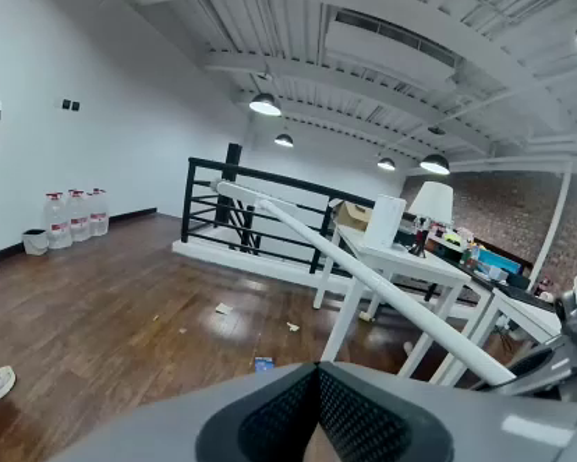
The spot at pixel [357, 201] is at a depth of 187 cm.
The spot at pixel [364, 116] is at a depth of 473 cm.
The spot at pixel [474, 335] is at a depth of 71 cm.
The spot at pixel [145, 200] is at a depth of 311 cm.
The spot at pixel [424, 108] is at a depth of 301 cm.
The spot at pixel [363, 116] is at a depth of 475 cm.
